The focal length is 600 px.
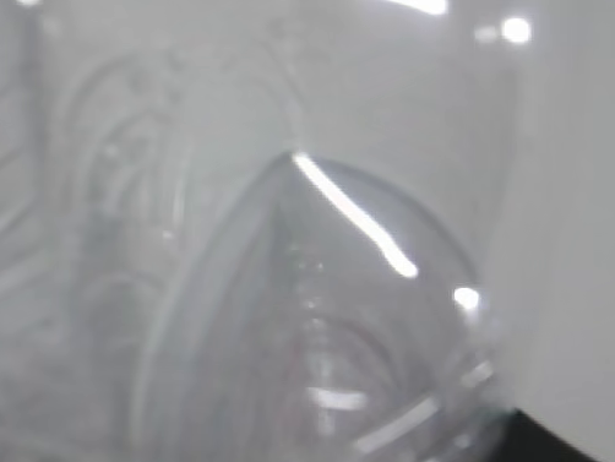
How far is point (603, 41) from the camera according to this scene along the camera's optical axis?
391 mm

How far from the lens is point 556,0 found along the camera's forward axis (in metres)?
0.395

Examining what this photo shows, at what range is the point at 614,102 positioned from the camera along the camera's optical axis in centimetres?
37.7

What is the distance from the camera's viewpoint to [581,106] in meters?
0.376

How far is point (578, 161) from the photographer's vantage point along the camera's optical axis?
0.366 m

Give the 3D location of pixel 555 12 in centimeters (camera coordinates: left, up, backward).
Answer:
(-15.8, 14.0, -39.4)

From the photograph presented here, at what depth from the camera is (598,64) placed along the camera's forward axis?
385 millimetres

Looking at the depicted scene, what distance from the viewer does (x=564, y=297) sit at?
341mm

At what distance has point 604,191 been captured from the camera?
14.17 inches

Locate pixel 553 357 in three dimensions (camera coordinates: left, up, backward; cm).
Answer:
(-13.3, -6.8, -33.5)

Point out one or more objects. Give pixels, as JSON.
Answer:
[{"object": "clear ribbed bottle", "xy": [256, 275]}]
